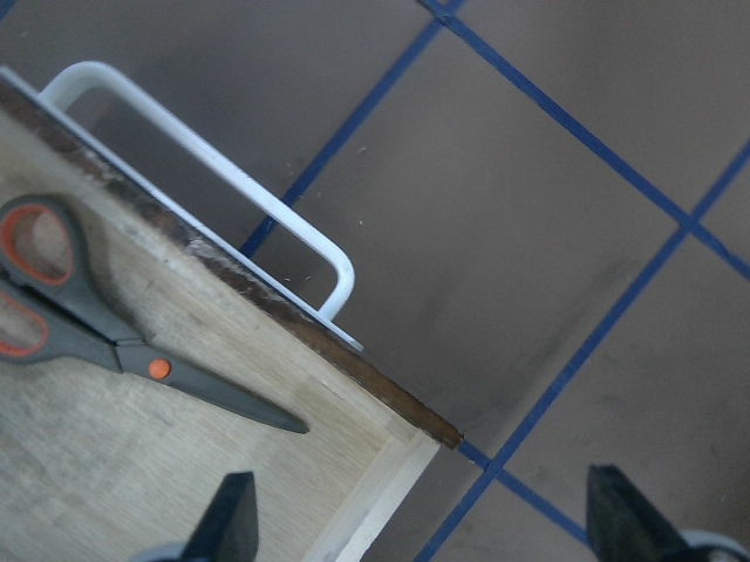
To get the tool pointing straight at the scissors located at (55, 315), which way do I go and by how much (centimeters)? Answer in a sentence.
In the plane perpendicular to the gripper's axis, the tool must move to align with the scissors located at (55, 315) by 16.9 cm left and 3.1 cm up.
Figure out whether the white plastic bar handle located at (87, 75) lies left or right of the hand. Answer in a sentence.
To center on the white plastic bar handle located at (87, 75), the arm must translate left.
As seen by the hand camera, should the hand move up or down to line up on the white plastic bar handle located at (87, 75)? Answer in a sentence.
In this camera frame, the fingers aim at the white plastic bar handle located at (87, 75) once they move up.
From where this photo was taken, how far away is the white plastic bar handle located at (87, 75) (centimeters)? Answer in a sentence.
Seen from the camera, the white plastic bar handle located at (87, 75) lies at a depth of 24.4 cm.
